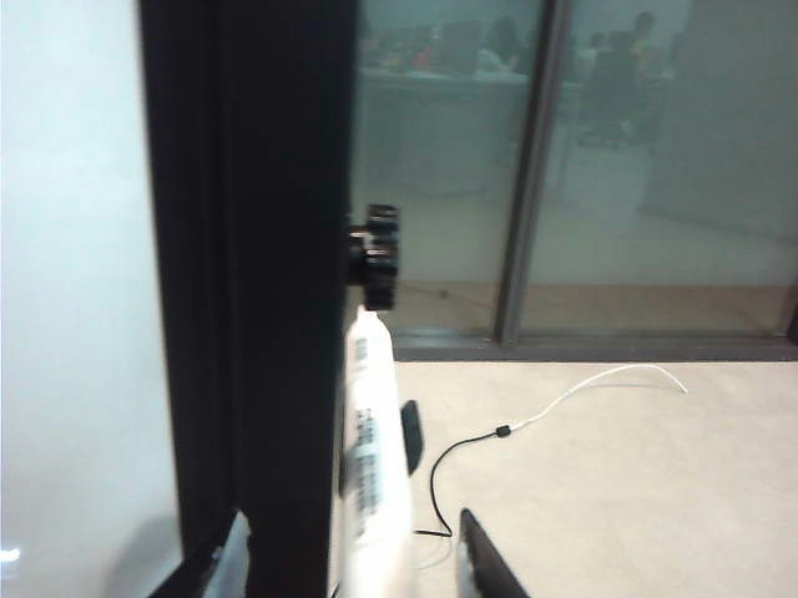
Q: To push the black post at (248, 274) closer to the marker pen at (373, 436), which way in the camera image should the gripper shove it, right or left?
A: Right
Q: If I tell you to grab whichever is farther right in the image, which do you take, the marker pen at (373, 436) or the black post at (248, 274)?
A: The marker pen
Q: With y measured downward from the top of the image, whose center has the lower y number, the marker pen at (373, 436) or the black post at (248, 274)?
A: The black post
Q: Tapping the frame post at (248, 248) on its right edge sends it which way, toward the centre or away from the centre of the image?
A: Away from the centre
